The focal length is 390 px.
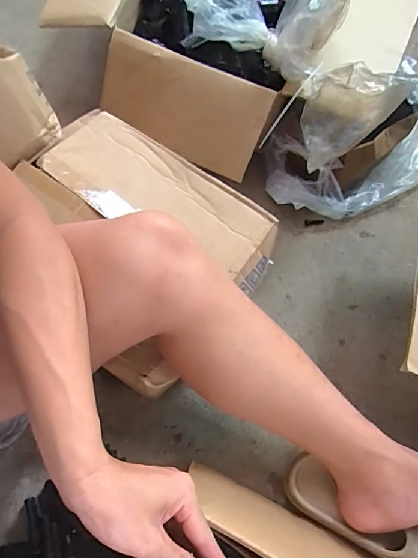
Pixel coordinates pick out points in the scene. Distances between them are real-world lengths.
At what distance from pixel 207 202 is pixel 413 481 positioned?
0.412 metres

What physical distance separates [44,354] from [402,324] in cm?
52.3

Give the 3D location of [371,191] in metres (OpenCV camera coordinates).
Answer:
(0.255, -0.131, 0.648)

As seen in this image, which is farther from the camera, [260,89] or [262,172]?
[262,172]

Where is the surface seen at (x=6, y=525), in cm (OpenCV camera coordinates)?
(-26.8, 32.9, 46.8)

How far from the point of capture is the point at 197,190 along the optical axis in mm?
539

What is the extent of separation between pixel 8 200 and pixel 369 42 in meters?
0.541

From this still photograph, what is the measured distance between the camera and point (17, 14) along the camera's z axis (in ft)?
2.680

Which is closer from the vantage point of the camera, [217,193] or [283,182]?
[217,193]

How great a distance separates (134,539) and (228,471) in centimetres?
26.6

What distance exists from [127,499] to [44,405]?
0.317 feet

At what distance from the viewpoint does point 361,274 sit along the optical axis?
0.639 meters

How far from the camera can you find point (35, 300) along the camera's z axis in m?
0.310

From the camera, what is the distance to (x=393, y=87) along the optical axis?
18.92 inches

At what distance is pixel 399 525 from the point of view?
1.402 feet

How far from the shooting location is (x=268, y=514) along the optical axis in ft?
1.458

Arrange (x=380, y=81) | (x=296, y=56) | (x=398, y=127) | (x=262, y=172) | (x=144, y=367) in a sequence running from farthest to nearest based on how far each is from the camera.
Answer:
(x=262, y=172)
(x=398, y=127)
(x=296, y=56)
(x=380, y=81)
(x=144, y=367)

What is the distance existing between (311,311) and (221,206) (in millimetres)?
220

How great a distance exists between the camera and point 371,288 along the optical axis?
2.065ft

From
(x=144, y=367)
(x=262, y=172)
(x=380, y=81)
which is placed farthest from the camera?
(x=262, y=172)

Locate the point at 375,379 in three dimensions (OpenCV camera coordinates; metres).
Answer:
(0.239, 0.152, 0.565)

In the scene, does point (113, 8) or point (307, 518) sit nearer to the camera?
point (307, 518)

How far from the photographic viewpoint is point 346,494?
45.3 centimetres
